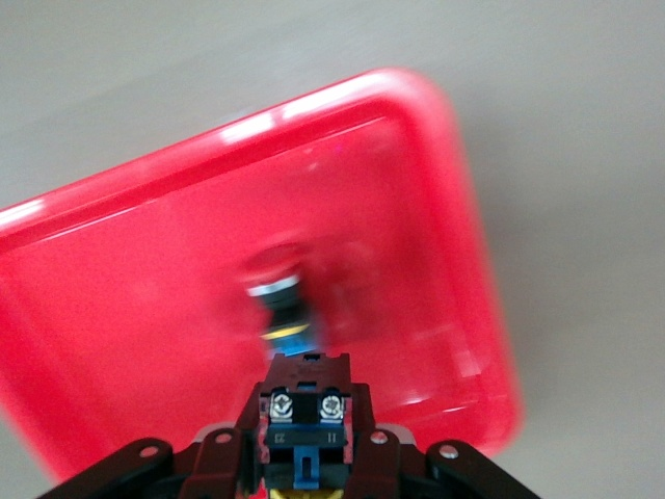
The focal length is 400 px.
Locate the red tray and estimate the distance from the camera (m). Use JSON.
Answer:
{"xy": [125, 311], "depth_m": 0.277}

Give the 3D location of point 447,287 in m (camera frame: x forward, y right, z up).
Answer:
(0.265, 0.073, -0.022)

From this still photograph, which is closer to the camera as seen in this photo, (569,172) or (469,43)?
(469,43)

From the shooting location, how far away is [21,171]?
0.246 m

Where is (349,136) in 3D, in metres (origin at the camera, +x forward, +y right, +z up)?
(0.236, 0.008, 0.069)

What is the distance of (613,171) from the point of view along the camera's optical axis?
9.55 inches

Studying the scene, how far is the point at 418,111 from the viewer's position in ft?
0.679

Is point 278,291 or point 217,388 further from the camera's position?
point 217,388

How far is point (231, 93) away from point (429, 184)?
12.6 cm

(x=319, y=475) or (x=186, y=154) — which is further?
(x=186, y=154)

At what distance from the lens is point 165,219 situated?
0.254 meters

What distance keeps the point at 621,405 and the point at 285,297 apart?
0.266 m

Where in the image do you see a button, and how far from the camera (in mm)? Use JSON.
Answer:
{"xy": [306, 416], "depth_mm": 120}

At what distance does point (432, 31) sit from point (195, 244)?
18.9cm

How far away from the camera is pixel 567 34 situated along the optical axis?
0.717 ft

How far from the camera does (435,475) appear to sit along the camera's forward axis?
0.104 meters

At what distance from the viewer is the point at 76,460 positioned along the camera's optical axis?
0.990 feet

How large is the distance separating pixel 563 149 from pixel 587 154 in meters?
0.015

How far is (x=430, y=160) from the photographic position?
0.218 metres
